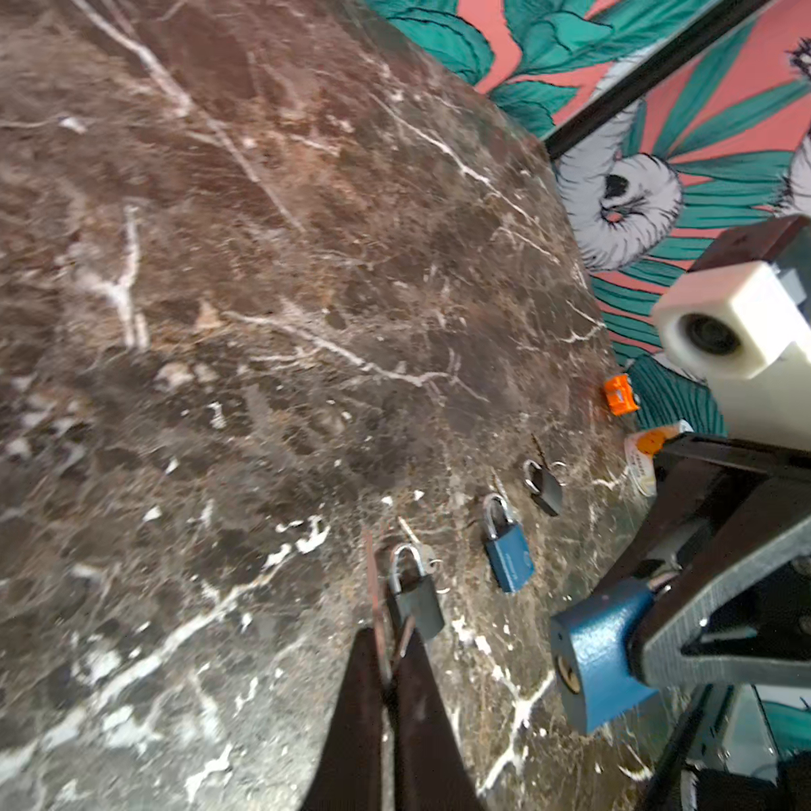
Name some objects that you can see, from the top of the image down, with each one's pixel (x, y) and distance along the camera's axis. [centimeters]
orange object: [621, 399]; 54.8 cm
black padlock: [545, 490]; 38.4 cm
black padlock: [420, 601]; 25.5 cm

